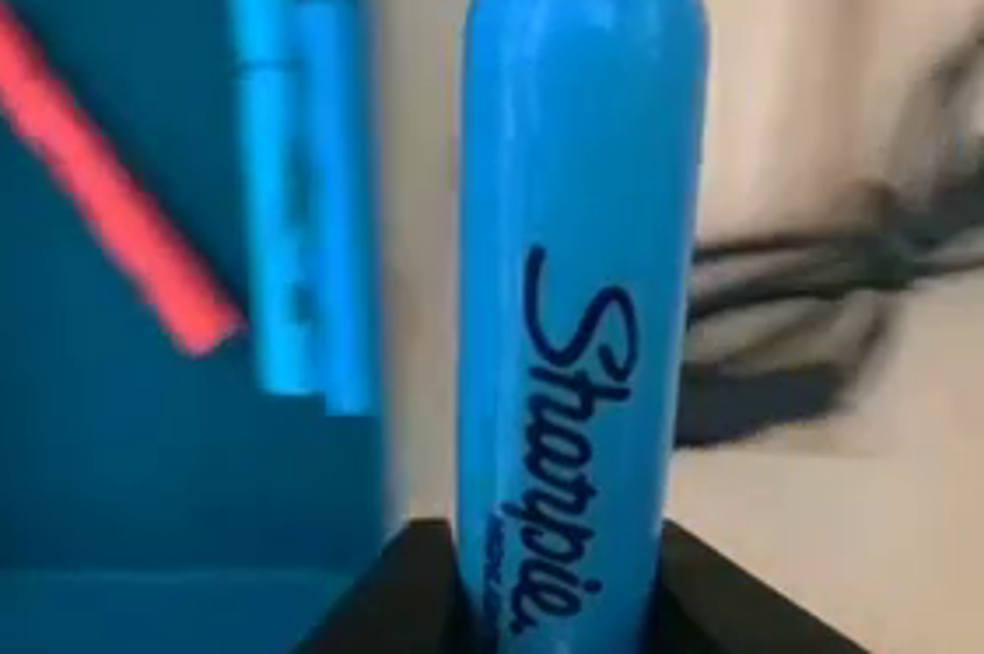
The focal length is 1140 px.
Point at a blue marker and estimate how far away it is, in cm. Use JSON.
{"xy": [576, 271], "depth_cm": 7.6}
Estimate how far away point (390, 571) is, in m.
0.092
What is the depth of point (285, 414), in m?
0.354
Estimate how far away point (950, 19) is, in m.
0.312
